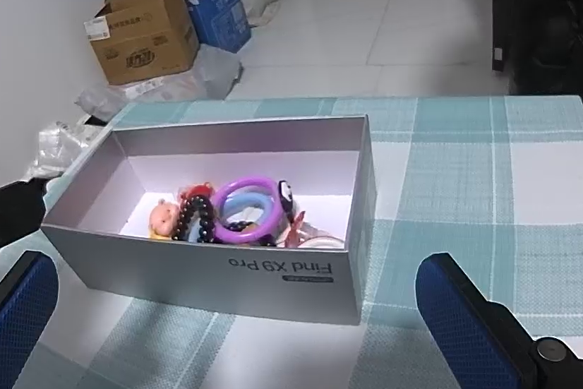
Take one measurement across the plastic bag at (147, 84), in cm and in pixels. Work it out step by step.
Actual span ≈ 50.0 cm
Edge pixels: (78, 98), (240, 66)
Apparent span = √((240 − 78)² + (98 − 66)²) = 165 px
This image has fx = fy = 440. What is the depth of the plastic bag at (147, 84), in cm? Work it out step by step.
Distance = focal length × actual span / apparent span = 440 × 50.0 / 165 = 133.3 cm
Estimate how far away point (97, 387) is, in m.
0.206
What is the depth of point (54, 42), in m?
1.154
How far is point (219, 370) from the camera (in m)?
0.201
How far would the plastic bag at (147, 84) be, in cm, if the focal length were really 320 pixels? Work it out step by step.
Distance = focal length × actual span / apparent span = 320 × 50.0 / 165 = 97.0 cm
